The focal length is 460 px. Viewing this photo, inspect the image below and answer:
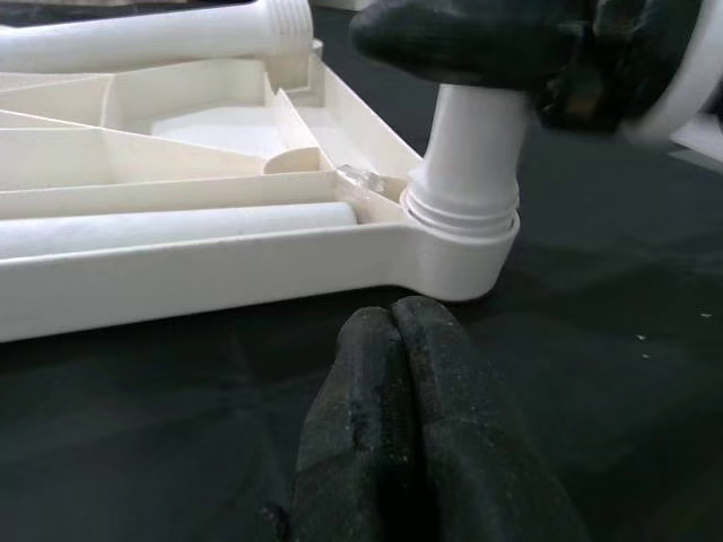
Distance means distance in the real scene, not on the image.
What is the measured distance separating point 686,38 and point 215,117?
30.7 centimetres

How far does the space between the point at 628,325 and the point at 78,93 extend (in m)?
0.36

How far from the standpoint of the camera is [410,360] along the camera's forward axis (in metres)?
0.07

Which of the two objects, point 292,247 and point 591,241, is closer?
point 292,247

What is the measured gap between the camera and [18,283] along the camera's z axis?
0.508 feet

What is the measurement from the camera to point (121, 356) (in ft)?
0.56

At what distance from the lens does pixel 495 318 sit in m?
0.21

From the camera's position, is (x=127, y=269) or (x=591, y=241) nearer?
(x=127, y=269)

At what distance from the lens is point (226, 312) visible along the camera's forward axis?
197 mm

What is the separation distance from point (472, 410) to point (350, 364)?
20 mm

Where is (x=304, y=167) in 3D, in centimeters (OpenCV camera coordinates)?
(-2.8, -5.2, 23.5)

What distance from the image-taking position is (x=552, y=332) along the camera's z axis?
204 mm

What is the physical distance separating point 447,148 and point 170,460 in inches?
5.79

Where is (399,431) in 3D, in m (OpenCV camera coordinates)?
(0.005, 0.021, 0.061)

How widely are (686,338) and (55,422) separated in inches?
10.08

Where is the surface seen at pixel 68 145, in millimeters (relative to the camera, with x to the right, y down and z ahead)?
(-146, -63, 233)

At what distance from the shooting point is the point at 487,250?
19.6 centimetres

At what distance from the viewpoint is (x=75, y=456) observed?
5.50 inches

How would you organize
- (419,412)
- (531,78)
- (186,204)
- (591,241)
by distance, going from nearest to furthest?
(419,412) → (531,78) → (186,204) → (591,241)

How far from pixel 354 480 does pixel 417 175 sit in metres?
0.16

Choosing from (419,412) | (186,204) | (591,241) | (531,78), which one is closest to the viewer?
(419,412)

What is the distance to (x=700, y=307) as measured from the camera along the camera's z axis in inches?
9.12
